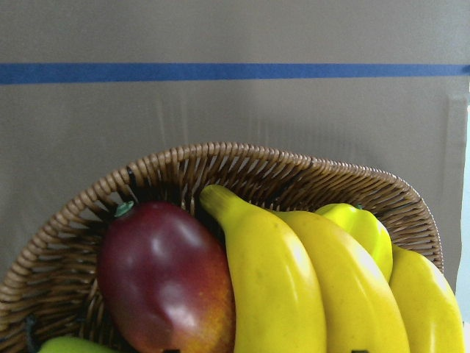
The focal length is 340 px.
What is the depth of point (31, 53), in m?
0.164
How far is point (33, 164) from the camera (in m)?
0.172
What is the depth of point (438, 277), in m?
0.206
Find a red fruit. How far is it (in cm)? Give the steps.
Position in the image: (165, 284)
Opposite edges: (97, 277), (229, 277)
Size in pixels = 229 − 97 = 132 px
Real size ≈ 6.0 cm
Depth = focal length × real size ÷ size in pixels = 340 × 6.0 ÷ 132 = 15.5 cm
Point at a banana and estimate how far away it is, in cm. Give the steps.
Position in the image: (275, 282)
Opposite edges: (231, 277), (308, 259)
Size in pixels = √((308 − 231)² + (277 − 259)²) = 79 px
Real size ≈ 3.6 cm
Depth = focal length × real size ÷ size in pixels = 340 × 3.6 ÷ 79 = 15.5 cm
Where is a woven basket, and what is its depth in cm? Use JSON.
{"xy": [49, 283], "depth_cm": 15.9}
